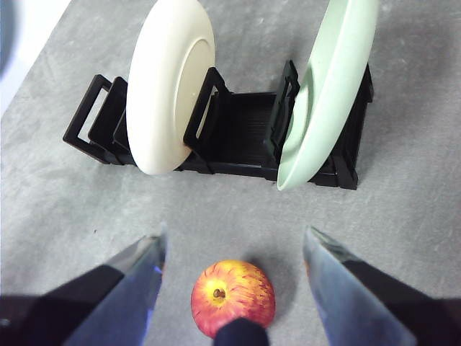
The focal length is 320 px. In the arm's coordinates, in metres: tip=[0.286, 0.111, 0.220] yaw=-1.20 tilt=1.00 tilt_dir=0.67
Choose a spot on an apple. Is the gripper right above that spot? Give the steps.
Apple: at (233, 290)
Where the gripper would land: (329, 313)
Offset right in the picture ~ -0.066 m
Offset up in the picture ~ 0.013 m
Picture right, in the arm's axes = (cos(yaw), sin(yaw)) = (cos(-1.20), sin(-1.20)) = (0.362, -0.932)
Picture up, in the arm's axes = (-sin(yaw), cos(yaw)) = (0.932, 0.362)
Move = offset right * picture right + offset up * picture up = -0.066 * (0.362, -0.932) + 0.013 * (0.932, 0.362) = (-0.012, 0.066) m
New position = tip + move = (0.286, 0.111) + (-0.012, 0.066) = (0.274, 0.177) m
Length of the move = sqrt((-0.012)**2 + 0.066**2) = 0.067 m
Lined up (within 0.02 m)? 0.067 >= 0.02, so no
